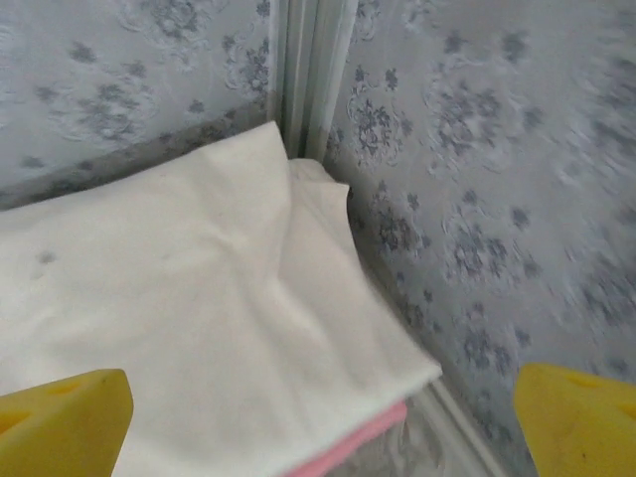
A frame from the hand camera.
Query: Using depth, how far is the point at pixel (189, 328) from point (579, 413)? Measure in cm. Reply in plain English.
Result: I get 20.0 centimetres.
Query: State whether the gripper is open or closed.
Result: open
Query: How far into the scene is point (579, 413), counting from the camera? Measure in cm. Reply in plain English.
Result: It's 7.2 centimetres away.
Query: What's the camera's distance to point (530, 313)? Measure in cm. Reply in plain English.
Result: It's roughly 22.5 centimetres from the lens.
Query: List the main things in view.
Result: cream cloth, pink fabric, patterned walls, yellow gripper fingers
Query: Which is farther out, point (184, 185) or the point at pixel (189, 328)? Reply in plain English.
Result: Farther: point (184, 185)
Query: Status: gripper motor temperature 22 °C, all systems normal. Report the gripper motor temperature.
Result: 22 °C
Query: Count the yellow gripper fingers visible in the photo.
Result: two
